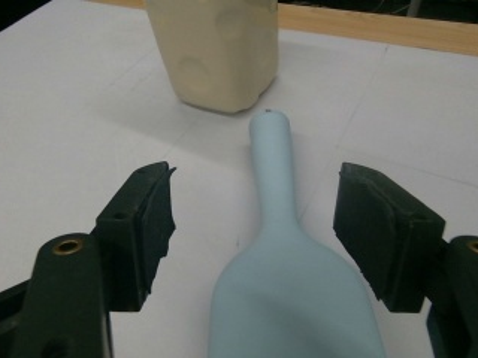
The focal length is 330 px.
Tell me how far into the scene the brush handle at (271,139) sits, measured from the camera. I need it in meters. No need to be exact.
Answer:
0.22 m
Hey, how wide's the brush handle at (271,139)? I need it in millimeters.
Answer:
25 mm
